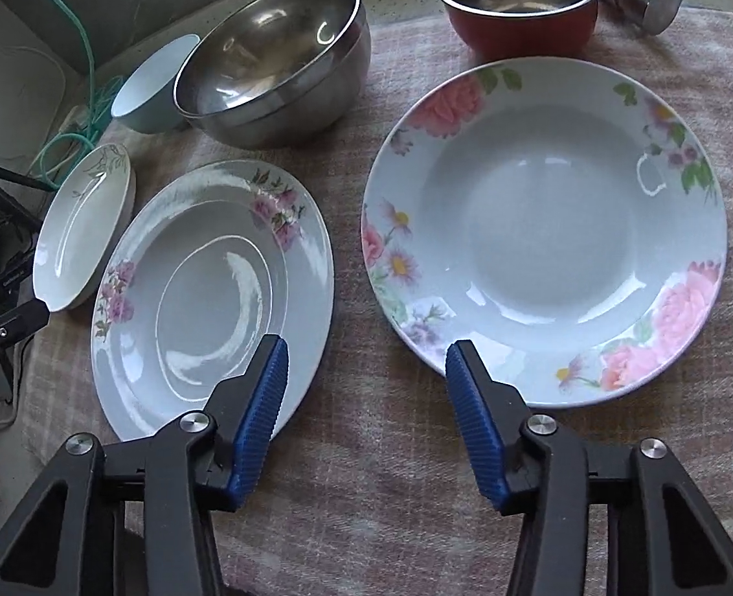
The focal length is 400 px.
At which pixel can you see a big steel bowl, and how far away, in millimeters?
(274, 59), 248 millimeters

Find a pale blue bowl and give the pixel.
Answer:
[153,83]

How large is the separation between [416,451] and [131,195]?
29.2cm

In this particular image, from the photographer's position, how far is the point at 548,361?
6.06 inches

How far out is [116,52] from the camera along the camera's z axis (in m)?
0.473

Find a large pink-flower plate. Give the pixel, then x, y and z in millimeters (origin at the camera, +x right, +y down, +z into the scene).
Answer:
(213,298), at (-97, 2, 241)

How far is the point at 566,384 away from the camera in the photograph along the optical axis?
142 millimetres

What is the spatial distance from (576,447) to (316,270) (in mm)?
150

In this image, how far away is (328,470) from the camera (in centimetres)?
19.2

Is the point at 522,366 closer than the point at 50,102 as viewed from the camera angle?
Yes

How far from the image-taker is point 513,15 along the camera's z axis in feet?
0.534

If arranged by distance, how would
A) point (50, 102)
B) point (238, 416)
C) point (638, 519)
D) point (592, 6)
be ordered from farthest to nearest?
1. point (50, 102)
2. point (592, 6)
3. point (238, 416)
4. point (638, 519)

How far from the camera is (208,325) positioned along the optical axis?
237 mm

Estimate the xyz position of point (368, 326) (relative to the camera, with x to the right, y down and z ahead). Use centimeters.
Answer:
(0.1, 1.5, 20.7)

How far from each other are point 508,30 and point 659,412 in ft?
0.698

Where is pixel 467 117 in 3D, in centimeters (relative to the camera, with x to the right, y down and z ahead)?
(5.5, -9.6, 19.5)

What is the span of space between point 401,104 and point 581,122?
0.118 metres

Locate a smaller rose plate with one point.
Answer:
[546,232]

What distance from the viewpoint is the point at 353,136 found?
0.246m

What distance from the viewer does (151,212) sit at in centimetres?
26.5
